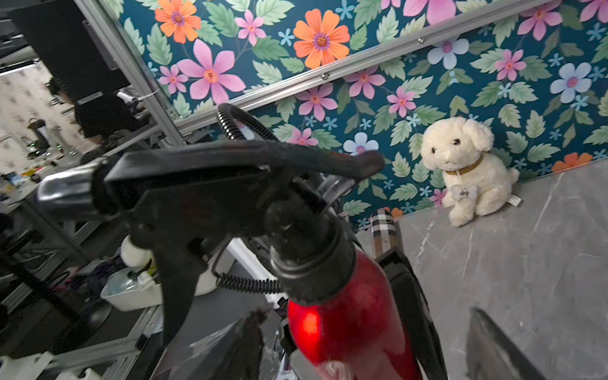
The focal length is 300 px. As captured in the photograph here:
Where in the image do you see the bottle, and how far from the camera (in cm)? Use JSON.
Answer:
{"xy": [356, 330], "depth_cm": 12.5}

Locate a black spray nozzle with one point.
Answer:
(235, 190)

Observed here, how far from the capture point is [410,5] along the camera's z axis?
0.54 meters

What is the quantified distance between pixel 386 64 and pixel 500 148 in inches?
13.57

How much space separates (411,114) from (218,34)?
449 millimetres

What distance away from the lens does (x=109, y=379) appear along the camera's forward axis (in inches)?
31.71

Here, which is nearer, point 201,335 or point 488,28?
point 488,28

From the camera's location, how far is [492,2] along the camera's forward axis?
506 mm

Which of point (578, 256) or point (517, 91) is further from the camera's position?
point (517, 91)

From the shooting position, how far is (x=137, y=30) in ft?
2.16

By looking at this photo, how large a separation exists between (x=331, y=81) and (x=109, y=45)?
458mm

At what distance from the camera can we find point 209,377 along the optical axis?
0.266ft

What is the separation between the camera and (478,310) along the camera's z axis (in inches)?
3.55

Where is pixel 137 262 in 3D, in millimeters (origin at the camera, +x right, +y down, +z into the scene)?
(-424, 171, 908)

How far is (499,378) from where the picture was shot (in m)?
0.08

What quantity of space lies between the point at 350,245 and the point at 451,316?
0.51 meters

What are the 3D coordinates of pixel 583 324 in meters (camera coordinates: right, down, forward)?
(0.428, 0.193, 0.421)

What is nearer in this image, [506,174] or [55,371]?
[506,174]

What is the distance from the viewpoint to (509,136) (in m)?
0.65
